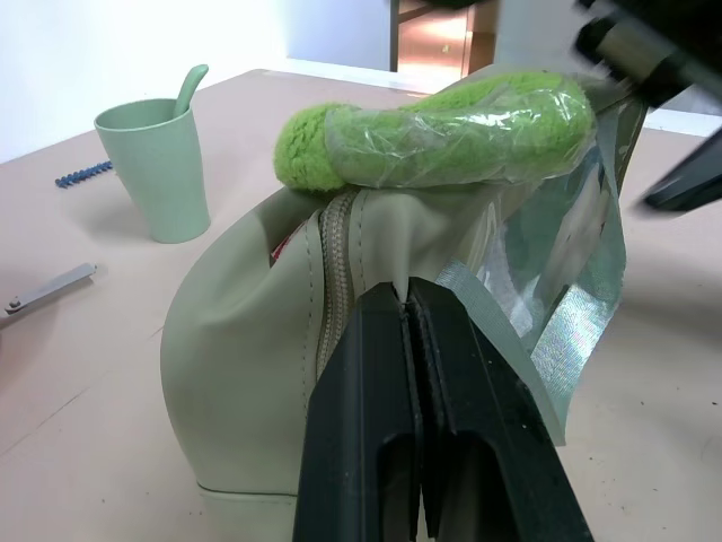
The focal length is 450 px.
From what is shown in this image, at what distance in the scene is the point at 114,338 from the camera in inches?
11.78

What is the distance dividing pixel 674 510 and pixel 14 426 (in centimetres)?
34.0

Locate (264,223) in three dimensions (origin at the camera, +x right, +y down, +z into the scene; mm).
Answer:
(-25, -13, 116)

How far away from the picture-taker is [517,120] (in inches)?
4.00

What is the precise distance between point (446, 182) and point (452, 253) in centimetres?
2.2

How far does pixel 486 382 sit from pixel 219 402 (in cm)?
7.6

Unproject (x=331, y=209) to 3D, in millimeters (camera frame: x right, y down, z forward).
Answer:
(-7, -15, 107)

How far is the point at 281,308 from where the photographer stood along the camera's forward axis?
0.11m

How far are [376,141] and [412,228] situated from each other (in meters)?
0.02

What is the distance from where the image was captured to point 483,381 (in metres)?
0.07

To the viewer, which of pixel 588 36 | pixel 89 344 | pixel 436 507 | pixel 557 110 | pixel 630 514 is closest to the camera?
pixel 436 507

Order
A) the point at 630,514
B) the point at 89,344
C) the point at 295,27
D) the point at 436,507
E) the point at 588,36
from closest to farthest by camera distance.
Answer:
1. the point at 436,507
2. the point at 588,36
3. the point at 630,514
4. the point at 89,344
5. the point at 295,27

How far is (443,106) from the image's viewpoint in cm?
11.3

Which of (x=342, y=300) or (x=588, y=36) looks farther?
(x=588, y=36)

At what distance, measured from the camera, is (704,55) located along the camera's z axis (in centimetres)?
13.2

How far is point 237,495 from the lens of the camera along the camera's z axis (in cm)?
12.7

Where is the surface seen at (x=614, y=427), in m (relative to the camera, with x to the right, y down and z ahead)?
(0.132, 0.081, 0.231)

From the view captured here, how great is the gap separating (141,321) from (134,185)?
105mm

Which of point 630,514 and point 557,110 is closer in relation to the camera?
point 557,110

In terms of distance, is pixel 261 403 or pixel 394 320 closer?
pixel 394 320

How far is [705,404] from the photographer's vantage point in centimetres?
23.9

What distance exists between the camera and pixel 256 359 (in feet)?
0.36

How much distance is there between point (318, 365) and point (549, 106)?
0.08 metres
